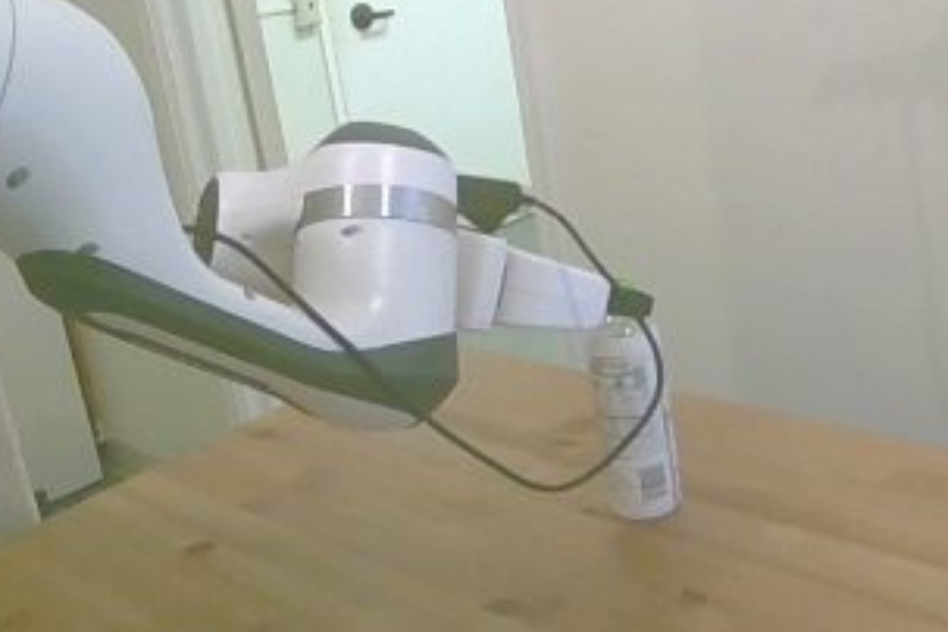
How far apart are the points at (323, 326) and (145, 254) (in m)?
0.12
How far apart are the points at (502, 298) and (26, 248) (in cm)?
31.9
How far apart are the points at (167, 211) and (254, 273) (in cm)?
18.2
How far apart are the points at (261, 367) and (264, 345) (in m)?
0.01
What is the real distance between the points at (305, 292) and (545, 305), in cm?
17.2
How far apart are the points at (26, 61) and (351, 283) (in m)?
0.23
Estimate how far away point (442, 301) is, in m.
0.72
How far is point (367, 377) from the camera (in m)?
0.68
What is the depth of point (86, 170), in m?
0.55
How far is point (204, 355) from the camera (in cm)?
62.8
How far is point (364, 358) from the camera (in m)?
0.68
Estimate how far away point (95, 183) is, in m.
0.55
